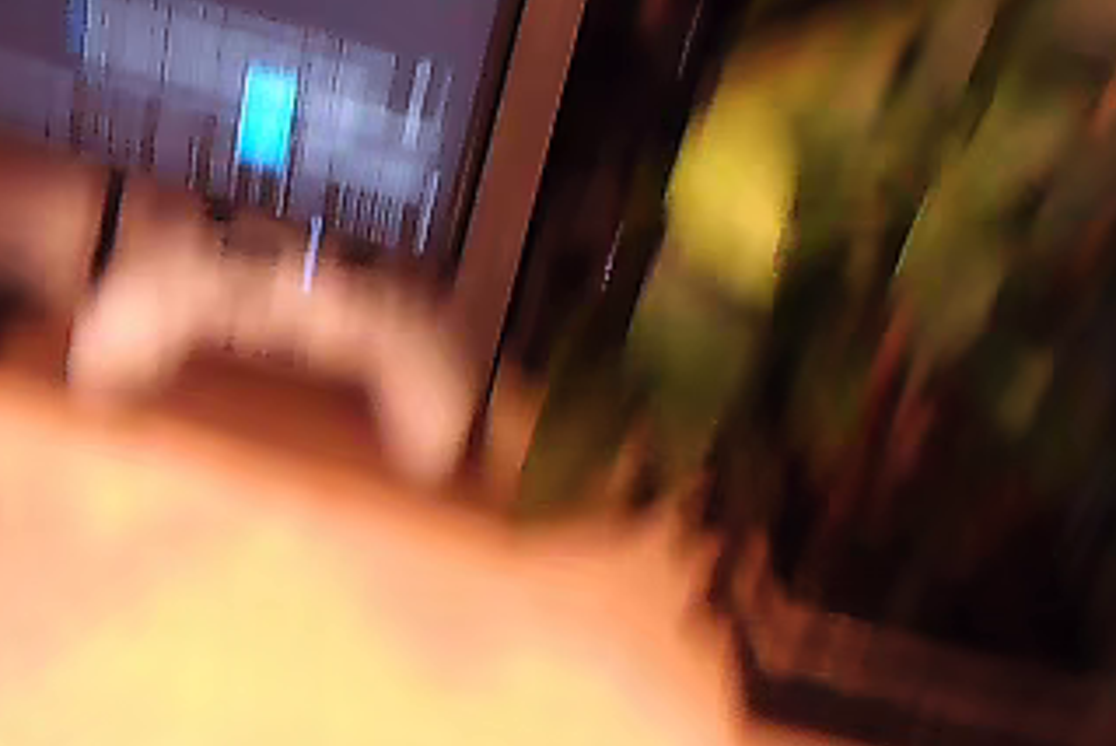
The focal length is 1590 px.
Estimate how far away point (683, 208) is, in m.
0.445
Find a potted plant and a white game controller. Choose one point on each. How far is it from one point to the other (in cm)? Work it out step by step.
Potted plant: pixel (1054, 334), depth ≈ 43.5 cm
White game controller: pixel (183, 299), depth ≈ 60.3 cm
Offset across the image ≈ 26.2 cm
Depth offset = 60.3 - 43.5 = 16.8 cm
Straight-line distance = √(offset across the image² + depth offset²) = √(26.2² + 16.8²) = 31.1 cm
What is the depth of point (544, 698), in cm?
47.9
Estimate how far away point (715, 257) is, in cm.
44.2
